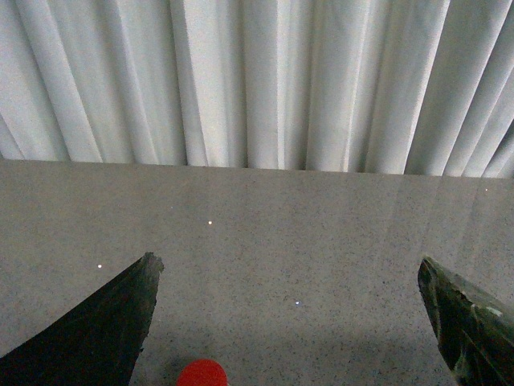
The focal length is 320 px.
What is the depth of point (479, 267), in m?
0.440
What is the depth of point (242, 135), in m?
0.692
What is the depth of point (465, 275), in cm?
42.6
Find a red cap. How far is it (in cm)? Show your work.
Pixel: (202, 375)
Edges: (181, 372), (225, 372)
Size in the image = 225 − 181 = 44 px
Actual size ≈ 3.4 cm
Distance from the camera = focal length × actual size ÷ size in the image = 320 × 3.4 ÷ 44 = 24.7 cm
